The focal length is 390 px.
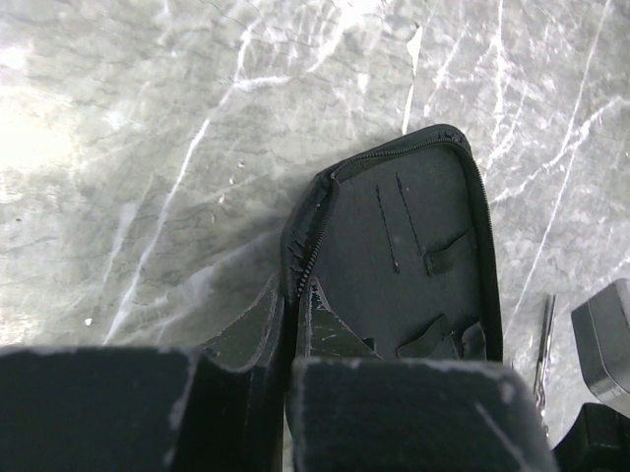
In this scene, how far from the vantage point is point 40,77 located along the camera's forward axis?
14.0 centimetres

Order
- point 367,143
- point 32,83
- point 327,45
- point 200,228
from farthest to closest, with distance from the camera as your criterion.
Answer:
1. point 367,143
2. point 327,45
3. point 200,228
4. point 32,83

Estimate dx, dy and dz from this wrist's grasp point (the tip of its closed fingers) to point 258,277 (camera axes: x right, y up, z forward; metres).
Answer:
(-0.022, -0.002, 0.045)

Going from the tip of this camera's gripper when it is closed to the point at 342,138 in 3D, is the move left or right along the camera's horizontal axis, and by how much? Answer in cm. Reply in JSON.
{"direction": "right", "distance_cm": 2.2}

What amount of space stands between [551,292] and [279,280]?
1.059ft

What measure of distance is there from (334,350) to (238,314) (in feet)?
0.394

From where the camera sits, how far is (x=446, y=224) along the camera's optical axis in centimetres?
25.1

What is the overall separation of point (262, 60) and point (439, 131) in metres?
0.118

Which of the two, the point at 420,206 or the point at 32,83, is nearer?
the point at 32,83

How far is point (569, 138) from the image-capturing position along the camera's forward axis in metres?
0.347

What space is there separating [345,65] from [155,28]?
0.322 feet

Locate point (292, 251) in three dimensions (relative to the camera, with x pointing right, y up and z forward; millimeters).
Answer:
(-8, -5, 156)

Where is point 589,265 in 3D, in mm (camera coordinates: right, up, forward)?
(284, -28, 393)

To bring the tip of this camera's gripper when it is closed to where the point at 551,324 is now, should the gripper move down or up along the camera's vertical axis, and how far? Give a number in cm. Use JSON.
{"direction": "down", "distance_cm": 6.4}

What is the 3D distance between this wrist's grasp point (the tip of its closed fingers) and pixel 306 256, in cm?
1.4

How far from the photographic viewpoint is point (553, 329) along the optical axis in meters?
0.366

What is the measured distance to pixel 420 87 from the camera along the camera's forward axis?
9.53 inches

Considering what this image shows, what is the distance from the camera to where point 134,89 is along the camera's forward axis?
0.513 ft

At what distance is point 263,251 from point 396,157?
0.093 metres

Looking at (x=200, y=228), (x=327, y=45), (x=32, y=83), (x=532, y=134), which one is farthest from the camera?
(x=532, y=134)

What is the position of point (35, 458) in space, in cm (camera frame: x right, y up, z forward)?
(-2.1, -1.6, 2.9)

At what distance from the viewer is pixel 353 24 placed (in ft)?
0.691

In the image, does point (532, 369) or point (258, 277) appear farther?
point (532, 369)

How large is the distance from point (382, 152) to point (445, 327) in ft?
0.426

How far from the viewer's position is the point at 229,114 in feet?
0.586

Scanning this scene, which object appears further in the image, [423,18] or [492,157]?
[492,157]

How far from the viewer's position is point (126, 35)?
0.153 m
